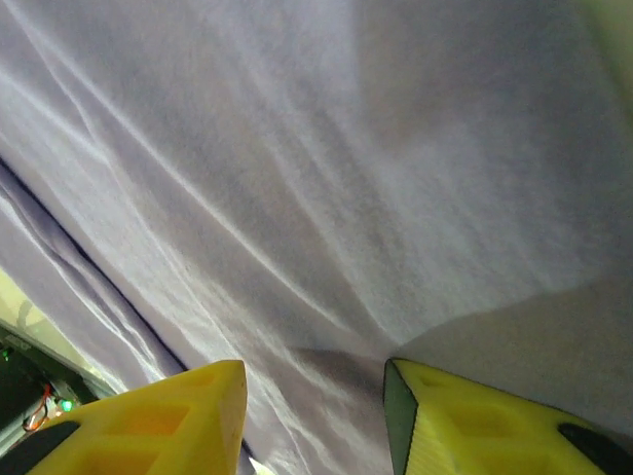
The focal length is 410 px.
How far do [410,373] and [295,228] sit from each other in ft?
0.12

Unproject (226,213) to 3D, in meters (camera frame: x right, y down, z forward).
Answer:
(-0.021, -0.006, 0.095)

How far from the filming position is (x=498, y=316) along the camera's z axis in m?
0.07

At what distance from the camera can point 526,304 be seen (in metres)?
0.06

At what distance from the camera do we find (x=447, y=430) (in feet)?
0.20

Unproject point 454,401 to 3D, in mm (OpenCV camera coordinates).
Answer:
(24, 29, 72)

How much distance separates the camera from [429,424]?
6.5cm

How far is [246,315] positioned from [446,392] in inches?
2.36

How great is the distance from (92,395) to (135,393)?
1.108 ft

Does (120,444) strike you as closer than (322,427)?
Yes

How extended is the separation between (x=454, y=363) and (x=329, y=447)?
0.07 metres

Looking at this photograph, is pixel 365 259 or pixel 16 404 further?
pixel 16 404

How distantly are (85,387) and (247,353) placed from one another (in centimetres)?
29.5

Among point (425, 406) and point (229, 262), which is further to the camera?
point (229, 262)

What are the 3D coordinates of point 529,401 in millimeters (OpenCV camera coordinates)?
(38, 29, 71)

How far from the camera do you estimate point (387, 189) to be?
66 millimetres

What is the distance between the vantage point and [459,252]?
65mm

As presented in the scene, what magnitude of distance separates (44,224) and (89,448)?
0.15 metres

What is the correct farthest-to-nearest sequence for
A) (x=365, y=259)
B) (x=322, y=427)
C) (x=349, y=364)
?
(x=322, y=427) > (x=349, y=364) > (x=365, y=259)

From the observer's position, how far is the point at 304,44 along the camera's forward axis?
0.06 m

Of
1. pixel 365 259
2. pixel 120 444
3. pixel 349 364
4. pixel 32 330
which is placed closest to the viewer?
pixel 120 444

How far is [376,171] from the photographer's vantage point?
0.215 feet

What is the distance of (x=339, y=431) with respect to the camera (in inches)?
4.83
